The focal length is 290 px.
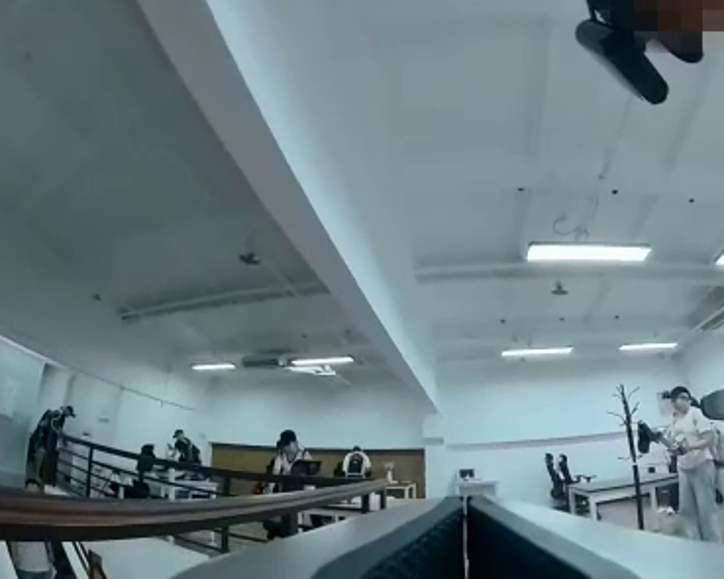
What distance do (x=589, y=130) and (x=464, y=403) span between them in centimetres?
474.9

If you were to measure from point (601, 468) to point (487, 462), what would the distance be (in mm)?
2213

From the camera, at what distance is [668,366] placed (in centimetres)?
372.9

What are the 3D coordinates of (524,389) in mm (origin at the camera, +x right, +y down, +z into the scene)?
(2995, 1839, 4751)

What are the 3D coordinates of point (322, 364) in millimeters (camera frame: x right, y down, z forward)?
(-761, 1353, 5575)

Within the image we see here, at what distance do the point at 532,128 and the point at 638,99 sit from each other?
1000 mm

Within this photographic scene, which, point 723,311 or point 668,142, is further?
point 723,311

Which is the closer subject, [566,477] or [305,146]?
[305,146]

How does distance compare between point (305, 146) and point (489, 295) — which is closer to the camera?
point (305, 146)

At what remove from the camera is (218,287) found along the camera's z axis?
466.3 cm

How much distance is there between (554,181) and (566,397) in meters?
4.074

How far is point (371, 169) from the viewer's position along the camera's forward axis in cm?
241.0

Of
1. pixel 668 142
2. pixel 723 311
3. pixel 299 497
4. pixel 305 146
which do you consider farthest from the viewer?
pixel 723 311

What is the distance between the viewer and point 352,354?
5802 mm

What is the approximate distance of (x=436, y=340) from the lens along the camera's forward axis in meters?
5.311

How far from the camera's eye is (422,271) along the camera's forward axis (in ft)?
12.620

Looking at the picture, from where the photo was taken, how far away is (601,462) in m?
3.527

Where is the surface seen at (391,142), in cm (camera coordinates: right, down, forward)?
(20.7, -133.4, 268.3)

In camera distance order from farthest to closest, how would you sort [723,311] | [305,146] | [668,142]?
[723,311]
[668,142]
[305,146]

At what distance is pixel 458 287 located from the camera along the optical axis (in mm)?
4116

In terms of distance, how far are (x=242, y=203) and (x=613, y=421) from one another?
6.611 m

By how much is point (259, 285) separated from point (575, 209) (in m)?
4.236

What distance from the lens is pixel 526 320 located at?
178.29 inches
